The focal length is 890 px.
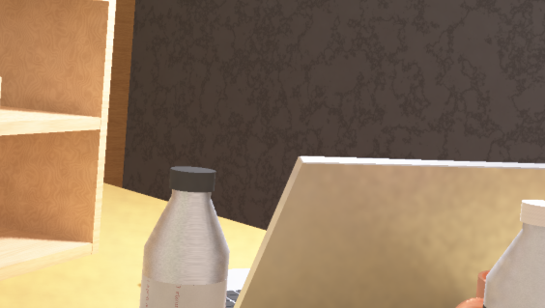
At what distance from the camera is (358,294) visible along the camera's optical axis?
81.3cm

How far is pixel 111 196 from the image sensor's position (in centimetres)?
155.1

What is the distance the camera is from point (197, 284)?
0.58 m

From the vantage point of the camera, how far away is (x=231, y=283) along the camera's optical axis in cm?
96.6

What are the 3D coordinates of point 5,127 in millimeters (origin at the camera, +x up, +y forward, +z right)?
(27, 927, -274)

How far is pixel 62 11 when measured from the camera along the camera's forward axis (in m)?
1.10

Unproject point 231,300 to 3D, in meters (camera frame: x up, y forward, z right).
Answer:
(-0.147, 0.896, -0.041)

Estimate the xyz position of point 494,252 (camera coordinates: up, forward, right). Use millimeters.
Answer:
(-95, 849, 213)

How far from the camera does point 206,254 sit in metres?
0.58

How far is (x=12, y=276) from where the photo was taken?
3.171 ft

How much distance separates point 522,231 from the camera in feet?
1.89

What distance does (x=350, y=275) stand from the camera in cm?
78.9
